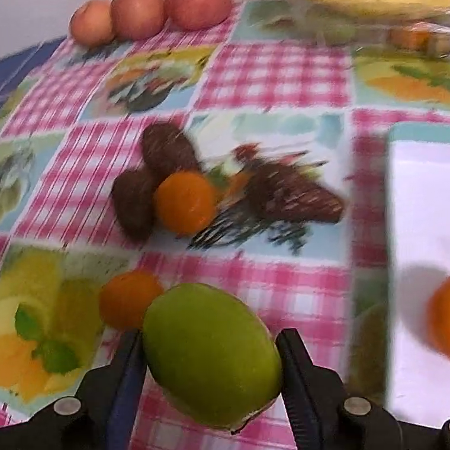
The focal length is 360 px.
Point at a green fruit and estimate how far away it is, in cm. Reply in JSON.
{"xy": [212, 362], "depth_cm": 9.4}
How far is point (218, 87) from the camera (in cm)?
28.5
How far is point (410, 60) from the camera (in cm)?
25.3
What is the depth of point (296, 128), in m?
0.240
